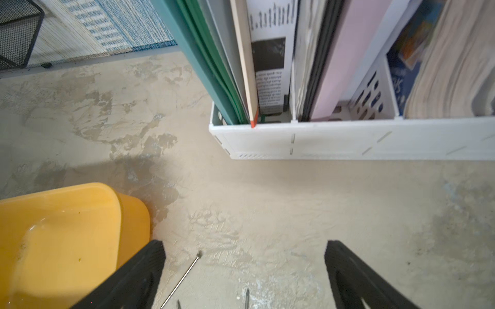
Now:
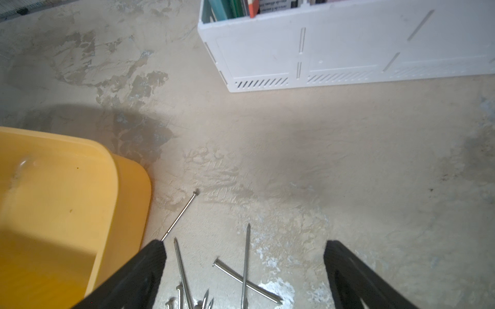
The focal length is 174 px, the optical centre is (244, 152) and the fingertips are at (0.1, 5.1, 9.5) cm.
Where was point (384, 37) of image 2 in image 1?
[357, 140]
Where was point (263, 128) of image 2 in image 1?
[261, 195]
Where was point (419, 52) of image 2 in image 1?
[387, 147]
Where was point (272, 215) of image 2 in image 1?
[270, 282]
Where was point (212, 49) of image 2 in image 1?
[219, 138]
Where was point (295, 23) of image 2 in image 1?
[287, 131]
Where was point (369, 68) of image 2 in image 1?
[349, 153]
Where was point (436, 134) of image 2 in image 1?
[409, 210]
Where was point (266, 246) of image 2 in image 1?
out of view
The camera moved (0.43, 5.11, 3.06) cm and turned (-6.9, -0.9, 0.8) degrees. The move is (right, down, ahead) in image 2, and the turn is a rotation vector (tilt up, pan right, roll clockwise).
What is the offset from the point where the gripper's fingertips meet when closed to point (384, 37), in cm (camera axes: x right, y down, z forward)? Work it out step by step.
In image 1: (357, 140)
Lens distortion: small, but non-square pixels can throw off triangulation
Estimated depth ≈ 13.6 cm
Right of the camera ≈ 11.0 cm
Down from the camera ≈ -8.4 cm
Offset = (right, down, depth) - fingertips = (11.0, -8.4, 13.6) - (0.1, 5.1, 9.5) = (10.9, -13.5, 4.1) cm
Between the fingers? no
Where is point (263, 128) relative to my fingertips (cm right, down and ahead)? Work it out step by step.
In image 1: (261, 195)
Lens distortion: small, but non-square pixels can throw off triangulation
Estimated depth ≈ 20.6 cm
Right of the camera = (x - centre x) * depth / focal length = (263 - 244) * 20.6 / 174 = 2.2 cm
Down from the camera = (y - centre y) * depth / focal length = (128 - 152) * 20.6 / 174 = -2.8 cm
Offset = (right, down, depth) - fingertips = (2.2, -2.8, 20.6) - (0.1, 5.1, 9.5) = (2.1, -7.9, 11.1) cm
Between the fingers? no
